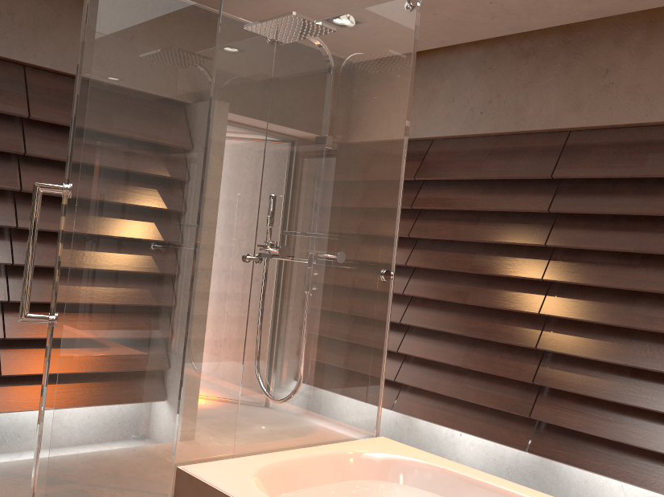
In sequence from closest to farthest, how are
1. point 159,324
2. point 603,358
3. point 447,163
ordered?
point 159,324 → point 603,358 → point 447,163

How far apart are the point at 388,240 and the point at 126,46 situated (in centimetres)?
132

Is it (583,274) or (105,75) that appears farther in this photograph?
(583,274)

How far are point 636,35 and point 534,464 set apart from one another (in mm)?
2408

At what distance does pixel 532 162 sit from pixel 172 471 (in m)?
2.82

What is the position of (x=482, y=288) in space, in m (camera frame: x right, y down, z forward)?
(0.90, 0.24, 4.30)

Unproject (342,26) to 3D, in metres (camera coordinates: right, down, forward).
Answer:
(0.04, -0.77, 2.47)

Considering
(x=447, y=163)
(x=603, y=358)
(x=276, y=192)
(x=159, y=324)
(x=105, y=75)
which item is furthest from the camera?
(x=447, y=163)

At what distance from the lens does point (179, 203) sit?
10.1 feet

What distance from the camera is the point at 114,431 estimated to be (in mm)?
2936

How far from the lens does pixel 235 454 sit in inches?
89.2

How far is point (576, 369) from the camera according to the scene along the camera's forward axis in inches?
151

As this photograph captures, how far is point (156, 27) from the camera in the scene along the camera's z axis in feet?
9.66

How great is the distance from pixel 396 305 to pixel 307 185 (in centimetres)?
250

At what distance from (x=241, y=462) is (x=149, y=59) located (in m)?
1.69

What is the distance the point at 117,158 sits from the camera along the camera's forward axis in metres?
2.86

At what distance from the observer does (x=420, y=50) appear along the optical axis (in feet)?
14.7

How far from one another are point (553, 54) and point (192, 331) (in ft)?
9.60

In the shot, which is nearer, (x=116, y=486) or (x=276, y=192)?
(x=276, y=192)

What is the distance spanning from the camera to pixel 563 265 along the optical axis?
3926 mm

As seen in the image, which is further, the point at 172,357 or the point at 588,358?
the point at 588,358

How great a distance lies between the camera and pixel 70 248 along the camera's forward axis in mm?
2604

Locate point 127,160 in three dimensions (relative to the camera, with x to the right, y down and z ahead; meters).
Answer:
(-0.84, -0.36, 2.89)
